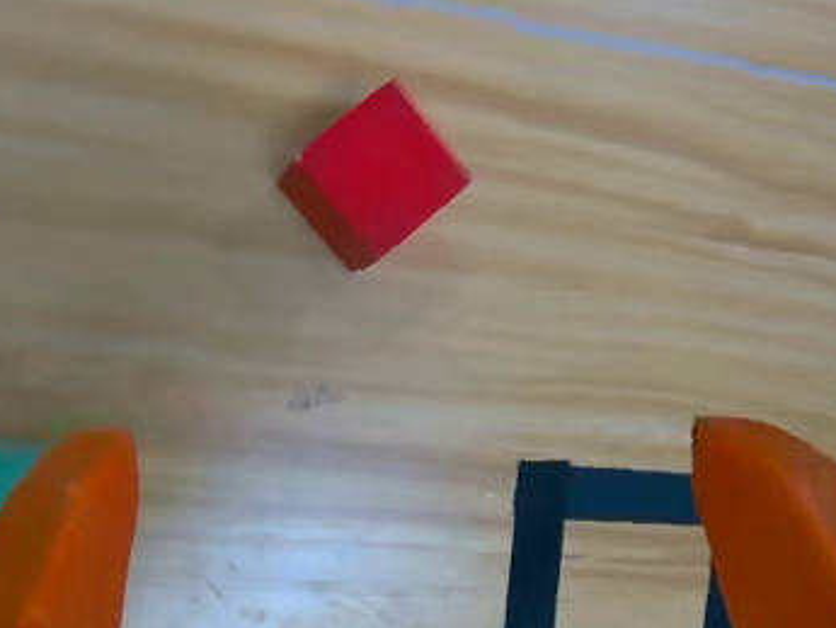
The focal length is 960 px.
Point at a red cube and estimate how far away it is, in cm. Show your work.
Location: (379, 170)
Opposite edges: (333, 127), (418, 230)
Size in the image = sqrt((418 - 333)^2 + (230 - 127)^2) = 134 px
Real size ≈ 4.0 cm
Distance = focal length * real size / size in the image = 960 * 4.0 / 134 = 28.7 cm
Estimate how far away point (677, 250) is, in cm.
35.5
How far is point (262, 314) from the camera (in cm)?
32.2
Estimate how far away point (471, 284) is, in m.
0.337
